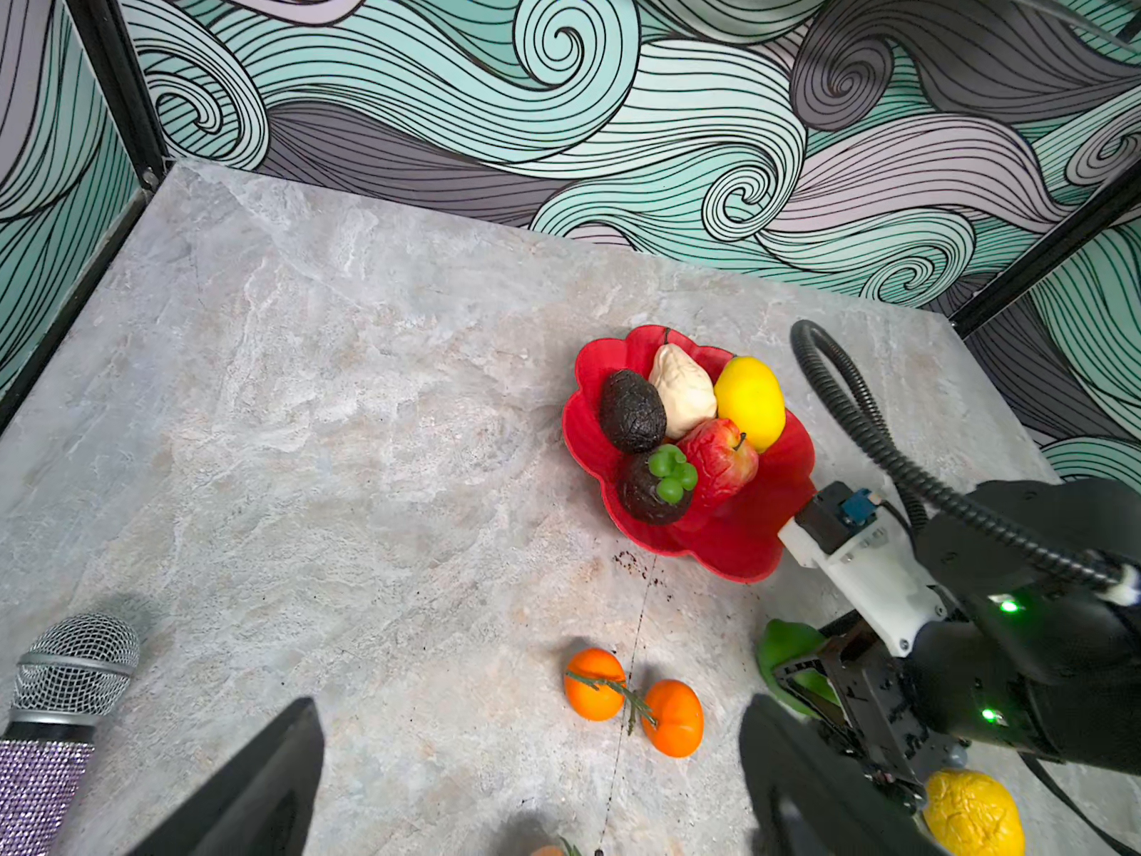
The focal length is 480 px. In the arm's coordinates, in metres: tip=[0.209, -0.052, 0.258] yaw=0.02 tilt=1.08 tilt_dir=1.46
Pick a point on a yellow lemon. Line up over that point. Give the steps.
Yellow lemon: at (748, 394)
Spot straight below the gripper: (430, 771)
Gap right in the image: about 0.252 m
Gap up in the image: about 0.268 m
Image right, in the arm's axes = (cos(yaw), sin(yaw)) = (cos(0.02), sin(0.02)) = (1.000, 0.020)
Image up, in the arm's axes = (-sin(yaw), cos(yaw)) = (-0.020, 1.000)
Move = gap right * image right + gap up * image up = 0.252 * (1.000, 0.020) + 0.268 * (-0.020, 1.000) = (0.247, 0.273) m
New position = tip + move = (0.209, -0.052) + (0.247, 0.273) = (0.456, 0.221) m
Distance to move = sqrt(0.247^2 + 0.273^2) = 0.368 m
Lined up before the move (within 0.02 m)? 0.368 >= 0.02, so no
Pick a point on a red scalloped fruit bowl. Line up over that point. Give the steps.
Red scalloped fruit bowl: at (734, 545)
Spot straight below the gripper: (430, 771)
Gap right in the image: about 0.239 m
Gap up in the image: about 0.151 m
Image right, in the arm's axes = (cos(yaw), sin(yaw)) = (cos(0.02), sin(0.02)) = (1.000, 0.020)
Image up, in the arm's axes = (-sin(yaw), cos(yaw)) = (-0.020, 1.000)
Move = gap right * image right + gap up * image up = 0.239 * (1.000, 0.020) + 0.151 * (-0.020, 1.000) = (0.236, 0.156) m
New position = tip + move = (0.209, -0.052) + (0.236, 0.156) = (0.445, 0.104) m
Distance to move = sqrt(0.236^2 + 0.156^2) = 0.283 m
Lined up before the move (within 0.02 m)? 0.283 >= 0.02, so no
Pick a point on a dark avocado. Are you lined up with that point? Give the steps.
Dark avocado: at (629, 405)
Spot straight below the gripper: (430, 771)
Gap right in the image: about 0.145 m
Gap up in the image: about 0.257 m
Image right, in the arm's axes = (cos(yaw), sin(yaw)) = (cos(0.02), sin(0.02)) = (1.000, 0.020)
Image up, in the arm's axes = (-sin(yaw), cos(yaw)) = (-0.020, 1.000)
Move = gap right * image right + gap up * image up = 0.145 * (1.000, 0.020) + 0.257 * (-0.020, 1.000) = (0.140, 0.260) m
New position = tip + move = (0.209, -0.052) + (0.140, 0.260) = (0.349, 0.208) m
Distance to move = sqrt(0.140^2 + 0.260^2) = 0.295 m
Lined up (within 0.02 m)? 0.295 >= 0.02, so no
